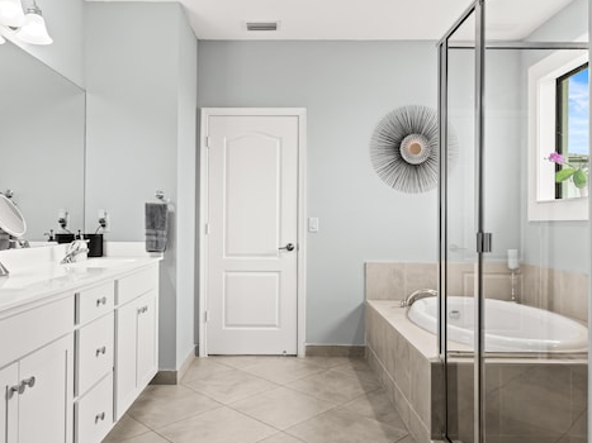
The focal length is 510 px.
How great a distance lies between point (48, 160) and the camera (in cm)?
286

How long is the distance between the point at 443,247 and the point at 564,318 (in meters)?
1.05

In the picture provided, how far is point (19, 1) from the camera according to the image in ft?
7.56

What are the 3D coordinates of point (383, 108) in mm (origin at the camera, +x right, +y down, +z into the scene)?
(720, -938, 4218)

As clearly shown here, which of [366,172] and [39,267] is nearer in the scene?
[39,267]

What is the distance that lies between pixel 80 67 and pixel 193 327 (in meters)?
2.11

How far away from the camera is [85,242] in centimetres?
299

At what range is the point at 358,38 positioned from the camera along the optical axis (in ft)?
13.7

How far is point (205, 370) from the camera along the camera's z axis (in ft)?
12.4

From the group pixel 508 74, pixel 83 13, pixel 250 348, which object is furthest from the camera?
pixel 250 348

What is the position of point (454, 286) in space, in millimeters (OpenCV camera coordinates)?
(695, 287, 2250)

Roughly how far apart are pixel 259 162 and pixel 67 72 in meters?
1.60

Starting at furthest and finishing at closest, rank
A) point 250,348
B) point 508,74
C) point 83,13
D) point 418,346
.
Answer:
point 250,348 > point 83,13 > point 418,346 > point 508,74

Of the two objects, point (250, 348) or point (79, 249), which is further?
point (250, 348)

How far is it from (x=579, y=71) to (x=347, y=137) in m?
2.93

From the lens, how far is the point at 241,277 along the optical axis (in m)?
4.17

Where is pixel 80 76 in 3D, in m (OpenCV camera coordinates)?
(-1.46, -0.98, 3.37)

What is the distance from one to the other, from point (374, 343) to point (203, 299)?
1407 millimetres

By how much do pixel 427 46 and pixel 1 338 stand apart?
12.7 ft

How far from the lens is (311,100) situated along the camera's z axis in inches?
166

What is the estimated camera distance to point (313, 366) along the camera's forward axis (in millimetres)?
3921

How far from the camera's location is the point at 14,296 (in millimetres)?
1533
